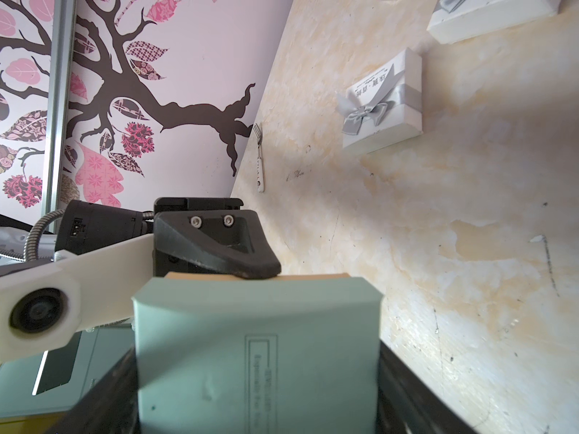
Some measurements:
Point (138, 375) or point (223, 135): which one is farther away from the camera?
point (223, 135)
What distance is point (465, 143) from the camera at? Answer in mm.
~222mm
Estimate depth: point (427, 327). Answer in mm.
~224mm
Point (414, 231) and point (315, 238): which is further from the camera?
point (315, 238)
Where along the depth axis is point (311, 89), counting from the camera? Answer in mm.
~432mm
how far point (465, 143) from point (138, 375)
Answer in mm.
~266mm
